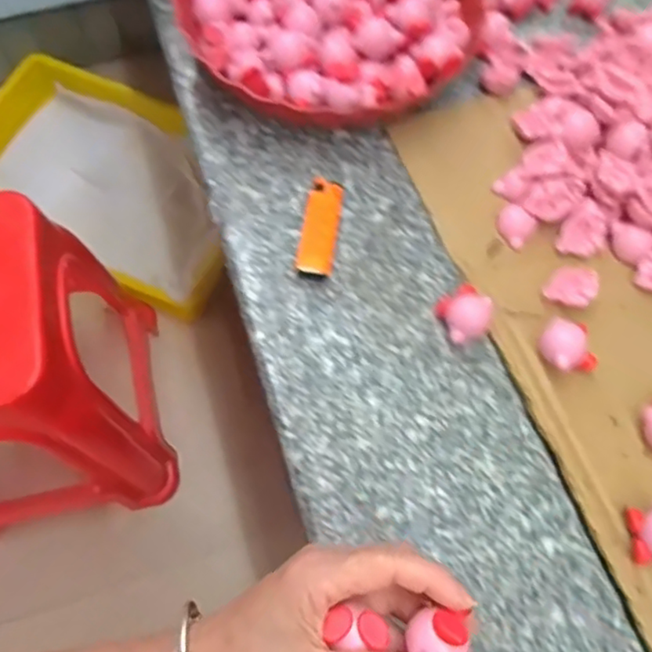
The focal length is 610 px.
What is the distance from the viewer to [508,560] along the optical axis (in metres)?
0.370

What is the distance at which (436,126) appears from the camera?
1.713 ft

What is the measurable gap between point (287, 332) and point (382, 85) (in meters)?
0.204

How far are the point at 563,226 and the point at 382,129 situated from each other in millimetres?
161

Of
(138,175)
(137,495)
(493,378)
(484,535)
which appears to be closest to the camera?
(484,535)

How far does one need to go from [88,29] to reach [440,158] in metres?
1.213

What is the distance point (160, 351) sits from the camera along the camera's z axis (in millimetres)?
1172

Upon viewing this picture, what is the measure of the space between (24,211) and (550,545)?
0.690m

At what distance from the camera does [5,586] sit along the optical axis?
3.500 ft

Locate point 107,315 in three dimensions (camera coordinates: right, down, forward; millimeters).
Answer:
(-428, -21, 1201)

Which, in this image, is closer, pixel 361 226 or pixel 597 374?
pixel 597 374

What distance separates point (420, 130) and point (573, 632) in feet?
1.273

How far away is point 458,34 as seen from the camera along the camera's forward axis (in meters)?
0.483

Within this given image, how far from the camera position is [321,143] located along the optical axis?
489 millimetres

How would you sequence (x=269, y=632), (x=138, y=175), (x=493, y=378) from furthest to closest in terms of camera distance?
(x=138, y=175) → (x=493, y=378) → (x=269, y=632)

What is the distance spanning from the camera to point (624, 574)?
0.359 metres

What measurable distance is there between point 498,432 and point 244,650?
0.686ft

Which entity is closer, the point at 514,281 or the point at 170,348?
the point at 514,281

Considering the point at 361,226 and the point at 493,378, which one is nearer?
the point at 493,378

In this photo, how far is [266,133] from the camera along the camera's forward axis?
1.602ft

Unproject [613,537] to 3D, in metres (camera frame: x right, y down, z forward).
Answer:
(0.172, 0.127, 0.366)

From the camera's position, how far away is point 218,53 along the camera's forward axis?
45.7 cm

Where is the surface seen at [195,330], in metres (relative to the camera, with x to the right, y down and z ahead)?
(-0.248, 0.008, 1.164)
